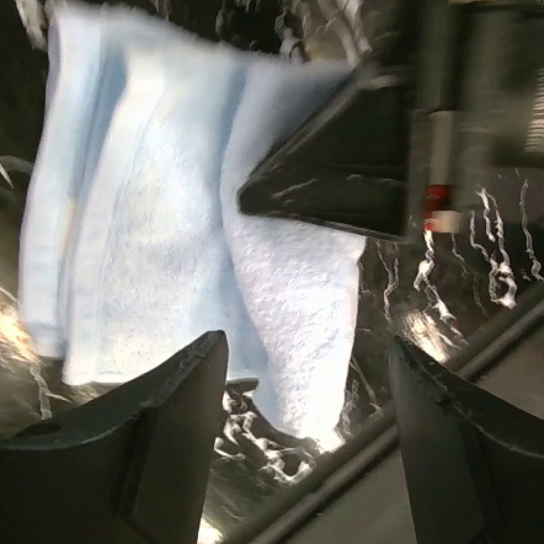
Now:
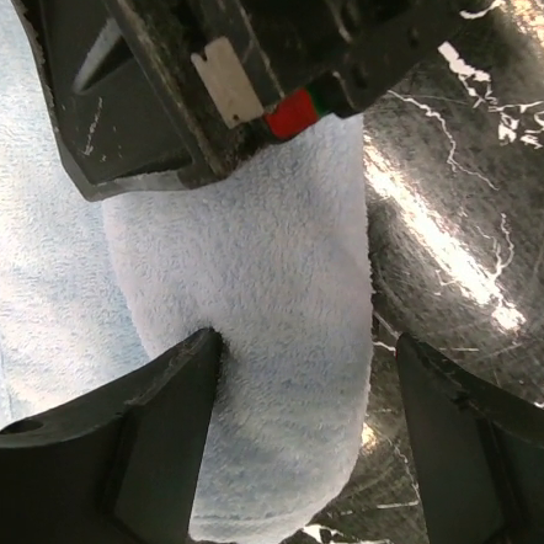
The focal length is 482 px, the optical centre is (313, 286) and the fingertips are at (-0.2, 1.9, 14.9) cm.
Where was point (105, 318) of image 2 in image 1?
[195, 286]
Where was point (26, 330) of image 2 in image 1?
[132, 286]
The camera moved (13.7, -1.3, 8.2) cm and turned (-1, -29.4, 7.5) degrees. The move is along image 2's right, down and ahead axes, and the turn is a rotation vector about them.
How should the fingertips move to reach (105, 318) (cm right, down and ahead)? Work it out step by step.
Same point in image 1: (195, 286)
Lens distortion: small
Corrected for the turn = (195, 286) rotated by (1, 29.4, -7.5) degrees = (448, 276)
Shift in x = 448 − 105 = 343 px
Pixels from centre = 448 − 313 = 135 px
Depth = (focal length × move right − pixels from centre × move ahead) / shift = (482 × 13.7 − 135 × 8.2) / 343 = (6603.4 − 1107) / 343 = 5496.4 / 343 = 16.0 cm
Right of the camera = (x − centre x) × depth / focal length = (105 − 313) × 16.0 / 482 = -6.9 cm
Down from the camera = (y − centre y) × depth / focal length = (318 − 286) × 16.0 / 482 = 1.1 cm
Offset = (right, down, depth) − fingertips = (-6.9, 1.1, 16.0) − (-0.2, 1.9, 14.9) = (-6.7, -0.8, 1.1) cm
Is that point where the fingertips would close? no
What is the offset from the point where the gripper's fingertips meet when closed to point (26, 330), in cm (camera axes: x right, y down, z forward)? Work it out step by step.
Same point in image 1: (132, 286)
Lens distortion: small
Corrected for the turn = (132, 286) rotated by (1, 29.4, -7.5) degrees = (388, 284)
Shift in x = 388 − 26 = 362 px
Pixels from centre = 388 − 313 = 75 px
Depth = (focal length × move right − pixels from centre × move ahead) / shift = (482 × 13.7 − 75 × 8.2) / 362 = (6603.4 − 615) / 362 = 5988.4 / 362 = 16.5 cm
Right of the camera = (x − centre x) × depth / focal length = (26 − 313) × 16.5 / 482 = -9.8 cm
Down from the camera = (y − centre y) × depth / focal length = (330 − 286) × 16.5 / 482 = 1.5 cm
Offset = (right, down, depth) − fingertips = (-9.8, 1.5, 16.5) − (-0.2, 1.9, 14.9) = (-9.6, -0.4, 1.6) cm
Is that point where the fingertips would close? no
